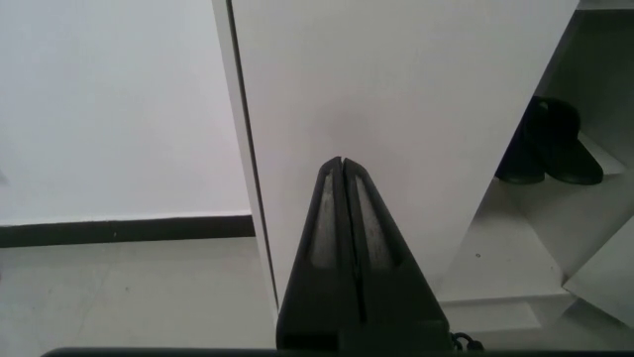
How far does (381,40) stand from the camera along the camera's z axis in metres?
0.209

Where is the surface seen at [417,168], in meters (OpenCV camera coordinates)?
(0.090, -0.014, 0.289)

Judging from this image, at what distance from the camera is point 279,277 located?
0.383 metres

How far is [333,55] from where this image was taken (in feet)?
0.695

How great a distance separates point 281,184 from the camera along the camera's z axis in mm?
283

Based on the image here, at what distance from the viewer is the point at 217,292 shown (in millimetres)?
631

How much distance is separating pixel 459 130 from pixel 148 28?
41.7 cm

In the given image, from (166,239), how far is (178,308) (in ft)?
0.553

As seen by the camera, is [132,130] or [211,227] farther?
[211,227]

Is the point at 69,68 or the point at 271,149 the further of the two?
the point at 69,68

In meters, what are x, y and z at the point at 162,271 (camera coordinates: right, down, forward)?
(-0.312, 0.178, 0.661)

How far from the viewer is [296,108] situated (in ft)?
0.772

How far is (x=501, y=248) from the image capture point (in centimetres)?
54.6

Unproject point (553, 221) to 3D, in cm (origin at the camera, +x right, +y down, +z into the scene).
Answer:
(38.4, 6.1, 52.4)

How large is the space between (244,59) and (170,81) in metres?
0.335

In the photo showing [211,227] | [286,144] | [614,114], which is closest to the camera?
[286,144]

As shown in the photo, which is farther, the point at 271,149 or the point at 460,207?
the point at 460,207

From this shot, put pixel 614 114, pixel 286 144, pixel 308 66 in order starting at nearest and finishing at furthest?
pixel 308 66, pixel 286 144, pixel 614 114

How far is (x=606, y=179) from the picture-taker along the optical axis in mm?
426

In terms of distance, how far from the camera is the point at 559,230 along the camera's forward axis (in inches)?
20.05

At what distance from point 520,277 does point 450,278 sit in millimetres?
112

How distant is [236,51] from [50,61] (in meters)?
0.427

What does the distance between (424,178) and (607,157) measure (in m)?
0.304
